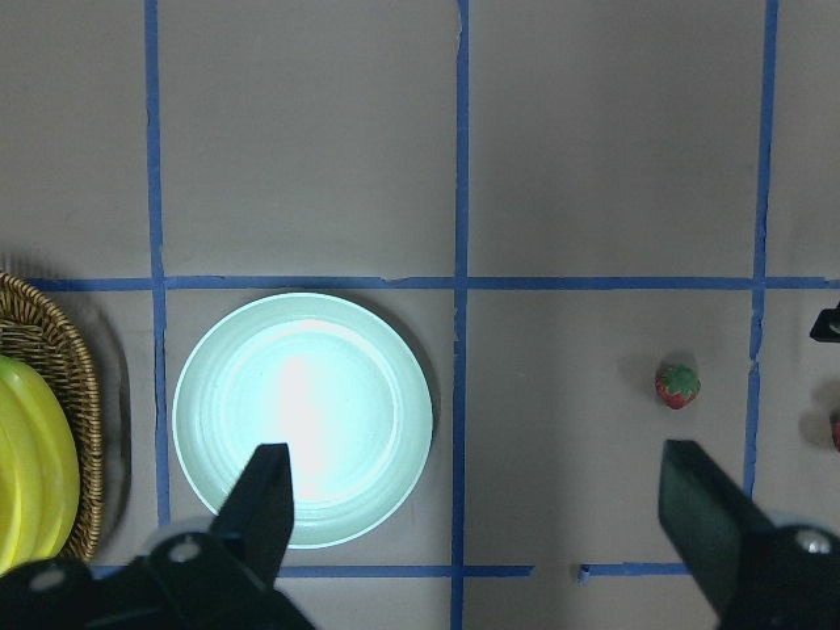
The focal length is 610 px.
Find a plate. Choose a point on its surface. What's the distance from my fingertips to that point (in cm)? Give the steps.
Where the fingertips would meet: pixel (474, 461), depth ≈ 15.9 cm
Plate: pixel (305, 370), depth ≈ 48.2 cm
Forward = object depth − fingertip depth = 48.2 − 15.9 = 32.3 cm
Right of the fingertips ≈ -11.0 cm
Down from the fingertips ≈ 0.7 cm
Total distance = √(forward² + right² + down²) = √(32.3² + (-11.0)² + 0.7²) = 34.1 cm
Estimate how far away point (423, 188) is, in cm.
48.1
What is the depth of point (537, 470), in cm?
49.9
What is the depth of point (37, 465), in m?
0.430
